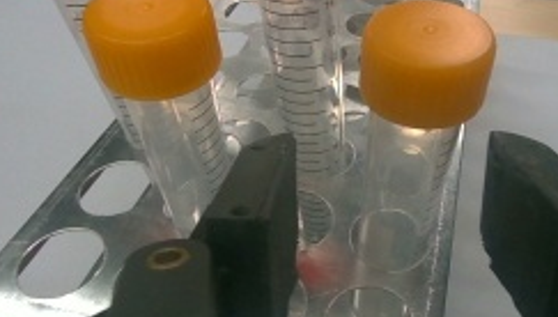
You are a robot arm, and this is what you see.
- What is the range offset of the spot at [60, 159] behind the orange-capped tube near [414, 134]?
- Approximately 18.1 centimeters
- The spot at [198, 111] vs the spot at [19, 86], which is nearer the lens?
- The spot at [198, 111]
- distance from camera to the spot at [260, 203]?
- Approximately 7.8 centimeters
